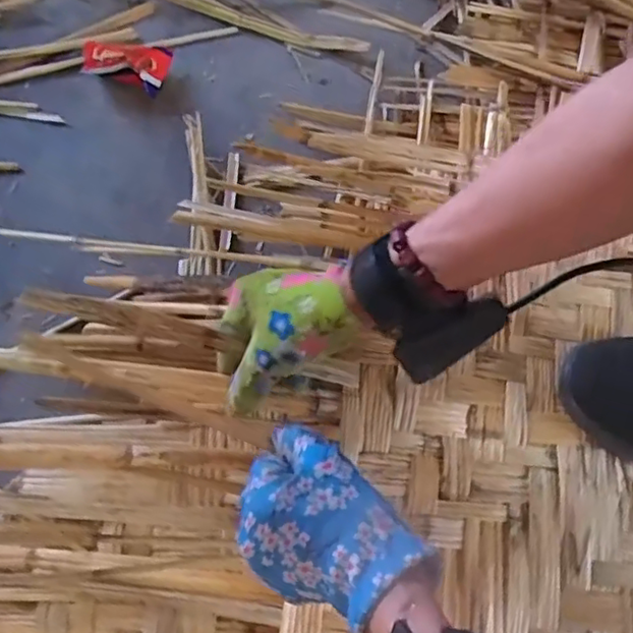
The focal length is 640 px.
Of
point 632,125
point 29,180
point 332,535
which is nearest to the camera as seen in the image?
point 632,125

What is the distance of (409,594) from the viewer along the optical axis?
0.306m

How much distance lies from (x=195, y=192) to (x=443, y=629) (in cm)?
37.0

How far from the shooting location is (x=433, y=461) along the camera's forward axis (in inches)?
17.63

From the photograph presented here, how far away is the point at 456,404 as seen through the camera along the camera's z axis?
463 millimetres

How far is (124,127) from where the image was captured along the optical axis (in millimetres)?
561

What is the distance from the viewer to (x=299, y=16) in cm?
59.3

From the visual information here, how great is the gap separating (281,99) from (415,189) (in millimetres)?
166

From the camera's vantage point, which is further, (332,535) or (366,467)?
(366,467)

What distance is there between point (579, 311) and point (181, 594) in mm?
358

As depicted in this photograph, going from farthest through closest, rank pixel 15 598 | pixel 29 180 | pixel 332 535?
pixel 29 180 → pixel 15 598 → pixel 332 535

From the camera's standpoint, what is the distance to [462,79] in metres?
0.551

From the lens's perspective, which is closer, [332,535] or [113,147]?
[332,535]

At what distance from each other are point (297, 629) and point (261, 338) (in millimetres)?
194

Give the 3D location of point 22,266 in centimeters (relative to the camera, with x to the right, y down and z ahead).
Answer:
(-23.4, -4.0, 51.3)

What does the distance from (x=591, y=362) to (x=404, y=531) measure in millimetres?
222

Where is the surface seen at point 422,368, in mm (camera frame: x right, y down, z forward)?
(64, 32, 388)

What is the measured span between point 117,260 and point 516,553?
36.8 cm

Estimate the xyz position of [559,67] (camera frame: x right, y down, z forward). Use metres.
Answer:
(0.200, -0.205, 0.530)

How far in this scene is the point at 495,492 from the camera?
1.471 ft

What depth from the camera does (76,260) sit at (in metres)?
0.508

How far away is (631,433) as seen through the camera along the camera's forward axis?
0.462m

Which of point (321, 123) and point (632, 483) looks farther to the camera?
point (321, 123)
